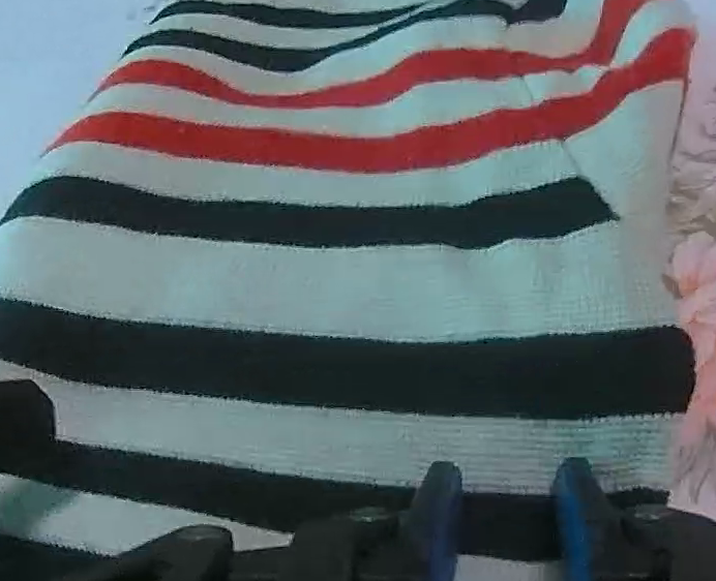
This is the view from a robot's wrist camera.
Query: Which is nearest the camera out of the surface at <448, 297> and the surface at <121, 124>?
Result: surface at <448, 297>
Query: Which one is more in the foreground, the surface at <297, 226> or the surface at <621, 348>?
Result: surface at <621, 348>
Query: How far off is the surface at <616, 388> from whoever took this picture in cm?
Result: 14.2
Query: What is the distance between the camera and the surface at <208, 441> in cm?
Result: 16.0
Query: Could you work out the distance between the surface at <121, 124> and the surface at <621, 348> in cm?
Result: 18.3
